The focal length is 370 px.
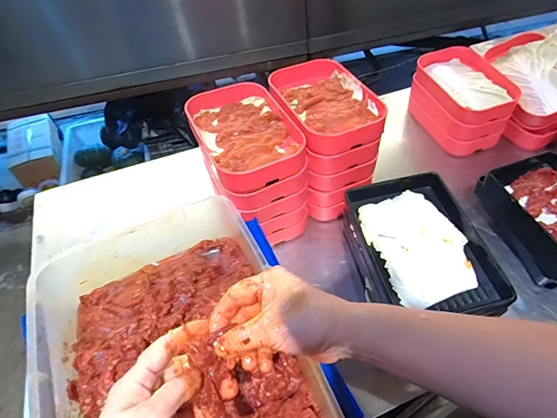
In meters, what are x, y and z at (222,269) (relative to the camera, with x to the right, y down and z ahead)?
(-0.078, 0.085, 0.537)

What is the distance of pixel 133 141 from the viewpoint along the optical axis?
4.974 ft

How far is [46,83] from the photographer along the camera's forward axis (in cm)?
215.7

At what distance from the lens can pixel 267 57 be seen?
4.245 feet

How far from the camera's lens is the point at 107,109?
162.5cm

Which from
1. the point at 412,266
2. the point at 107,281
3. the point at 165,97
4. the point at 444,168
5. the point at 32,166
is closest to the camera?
the point at 412,266

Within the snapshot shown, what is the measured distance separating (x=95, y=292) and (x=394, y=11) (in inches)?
64.50

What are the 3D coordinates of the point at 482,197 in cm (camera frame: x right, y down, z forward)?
(31.4, -1.7, 55.0)

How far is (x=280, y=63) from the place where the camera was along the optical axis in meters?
1.321

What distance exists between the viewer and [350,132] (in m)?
0.486

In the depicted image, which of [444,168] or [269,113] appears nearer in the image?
[269,113]

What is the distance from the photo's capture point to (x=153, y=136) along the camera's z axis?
1.505 m

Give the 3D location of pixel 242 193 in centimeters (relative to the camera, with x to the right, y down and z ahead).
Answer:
(-4.5, -1.9, 48.2)

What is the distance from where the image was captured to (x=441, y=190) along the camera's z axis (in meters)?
0.460

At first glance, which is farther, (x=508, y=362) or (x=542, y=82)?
(x=542, y=82)

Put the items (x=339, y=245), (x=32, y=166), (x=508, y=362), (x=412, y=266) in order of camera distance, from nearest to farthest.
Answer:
(x=508, y=362) → (x=412, y=266) → (x=339, y=245) → (x=32, y=166)

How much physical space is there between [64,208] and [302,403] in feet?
1.747

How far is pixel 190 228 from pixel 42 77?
210.9 cm

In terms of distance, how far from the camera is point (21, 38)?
2.046 metres

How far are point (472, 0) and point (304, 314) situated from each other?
5.133ft

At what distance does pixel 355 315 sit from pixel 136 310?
31.8cm

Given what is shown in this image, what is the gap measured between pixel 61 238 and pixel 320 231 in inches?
16.29

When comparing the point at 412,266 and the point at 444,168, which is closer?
the point at 412,266
